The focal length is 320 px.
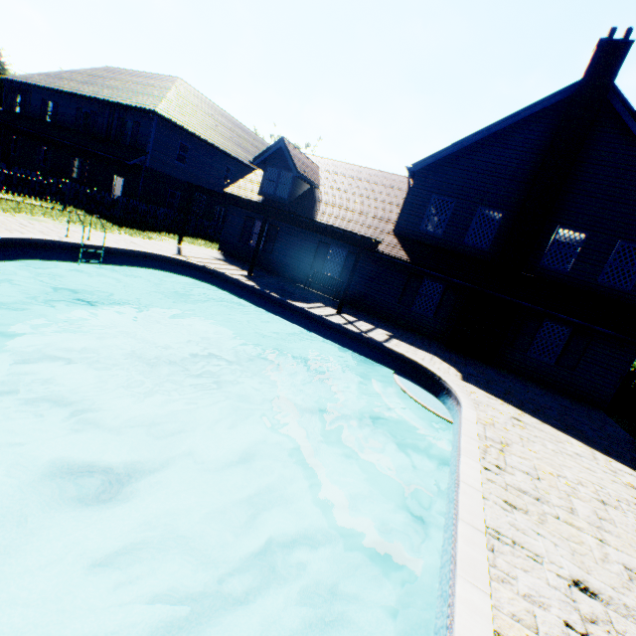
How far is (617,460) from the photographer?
7535mm

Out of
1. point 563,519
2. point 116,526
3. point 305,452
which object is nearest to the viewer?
point 563,519

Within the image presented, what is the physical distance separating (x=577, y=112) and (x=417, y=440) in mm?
13071

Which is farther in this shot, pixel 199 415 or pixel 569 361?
pixel 569 361

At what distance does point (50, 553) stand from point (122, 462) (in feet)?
5.85

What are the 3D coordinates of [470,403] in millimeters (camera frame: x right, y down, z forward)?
(3749, 2113, 7816)

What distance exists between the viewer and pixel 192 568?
471 cm

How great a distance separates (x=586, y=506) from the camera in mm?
5094

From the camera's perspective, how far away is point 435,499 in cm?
602

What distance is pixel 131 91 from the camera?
23828mm

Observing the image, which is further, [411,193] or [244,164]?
[244,164]

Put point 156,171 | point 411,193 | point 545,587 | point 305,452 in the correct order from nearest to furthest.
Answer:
point 545,587, point 305,452, point 411,193, point 156,171

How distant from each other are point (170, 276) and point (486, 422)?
40.9ft

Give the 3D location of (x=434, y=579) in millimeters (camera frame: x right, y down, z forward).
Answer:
(1423, 3191, 3875)

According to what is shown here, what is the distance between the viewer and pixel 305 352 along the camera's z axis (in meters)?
12.0

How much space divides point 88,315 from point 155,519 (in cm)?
892

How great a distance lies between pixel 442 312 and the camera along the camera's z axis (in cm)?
1448

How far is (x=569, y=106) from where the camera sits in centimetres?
1160

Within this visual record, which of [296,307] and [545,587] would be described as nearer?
[545,587]

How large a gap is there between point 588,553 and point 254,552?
15.5 ft

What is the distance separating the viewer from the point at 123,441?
21.4 feet

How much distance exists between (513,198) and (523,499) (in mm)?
12339

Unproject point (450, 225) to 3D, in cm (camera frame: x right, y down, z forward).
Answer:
(588, -412, 1410)
